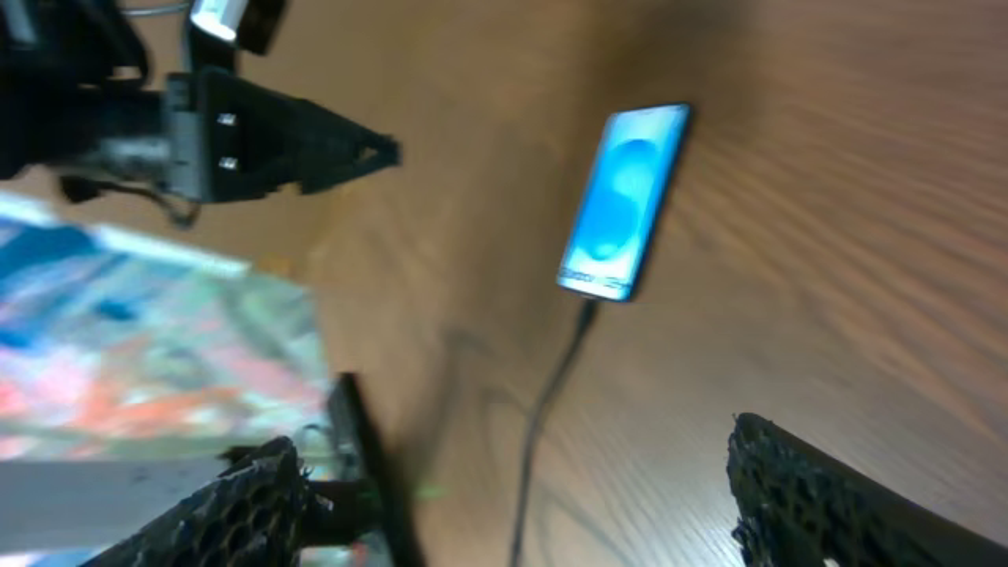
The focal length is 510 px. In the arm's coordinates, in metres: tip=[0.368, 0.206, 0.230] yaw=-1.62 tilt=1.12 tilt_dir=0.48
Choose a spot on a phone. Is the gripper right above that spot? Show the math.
Phone: at (646, 131)
Going straight down, the gripper lands at: (856, 512)
Offset right in the picture ≈ -0.067 m
Offset up in the picture ≈ 0.271 m
Picture right, in the arm's axes = (cos(yaw), sin(yaw)) = (cos(-1.62), sin(-1.62)) = (-0.049, -0.999)
Picture up, in the arm's axes = (-sin(yaw), cos(yaw)) = (0.999, -0.049)
Move = offset right · picture right + offset up · picture up = -0.067 · (-0.049, -0.999) + 0.271 · (0.999, -0.049) = (0.274, 0.054) m
New position = tip + move = (0.368, 0.206) + (0.274, 0.054) = (0.642, 0.260) m
Length of the move = √(0.274² + 0.054²) = 0.279 m
Lined up (within 0.02 m)? 0.279 ≥ 0.02, so no
